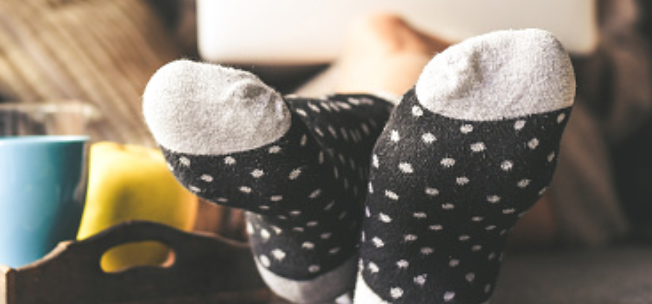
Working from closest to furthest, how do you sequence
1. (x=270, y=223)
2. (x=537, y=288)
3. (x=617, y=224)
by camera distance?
(x=270, y=223), (x=537, y=288), (x=617, y=224)

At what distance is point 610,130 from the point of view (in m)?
1.29

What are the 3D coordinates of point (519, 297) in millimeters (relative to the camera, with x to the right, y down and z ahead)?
(147, 111, 714)

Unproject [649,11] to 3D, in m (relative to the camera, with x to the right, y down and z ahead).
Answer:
(0.47, -0.20, 1.36)

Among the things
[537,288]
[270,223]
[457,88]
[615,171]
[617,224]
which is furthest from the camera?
[615,171]

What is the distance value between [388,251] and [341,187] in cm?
5

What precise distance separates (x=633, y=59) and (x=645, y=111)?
75 mm

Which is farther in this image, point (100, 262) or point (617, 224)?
point (617, 224)

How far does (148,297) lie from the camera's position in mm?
630

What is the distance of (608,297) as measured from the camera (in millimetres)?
702

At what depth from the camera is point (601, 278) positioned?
2.67 ft

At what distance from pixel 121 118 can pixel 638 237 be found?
2.15 feet

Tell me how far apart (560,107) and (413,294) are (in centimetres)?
14

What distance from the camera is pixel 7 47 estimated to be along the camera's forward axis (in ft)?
3.04

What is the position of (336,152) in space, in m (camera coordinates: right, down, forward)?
(0.01, 0.00, 0.54)

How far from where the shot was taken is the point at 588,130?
1.15 meters

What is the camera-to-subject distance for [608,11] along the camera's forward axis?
131 cm

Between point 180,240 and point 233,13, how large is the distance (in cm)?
23

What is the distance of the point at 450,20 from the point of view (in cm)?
82

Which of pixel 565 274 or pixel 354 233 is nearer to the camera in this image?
pixel 354 233

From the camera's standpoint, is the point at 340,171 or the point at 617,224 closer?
the point at 340,171

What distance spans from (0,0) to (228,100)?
1.96 ft

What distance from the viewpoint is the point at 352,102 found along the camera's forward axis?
591 mm
